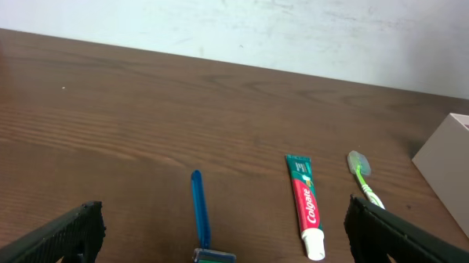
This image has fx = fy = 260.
[request] From the fingertips, how far forward (along the gripper axis) is the toothpaste tube @ <299, 162> (metres)?
[reply] Approx. 0.21 meters.
[request] depth of the green toothbrush @ <360, 167>
Measure in metres.
[reply] Approx. 0.35 meters.
[request] Identify whether the green toothbrush @ <360, 167> is left or right of the gripper in the image.
[reply] Right.
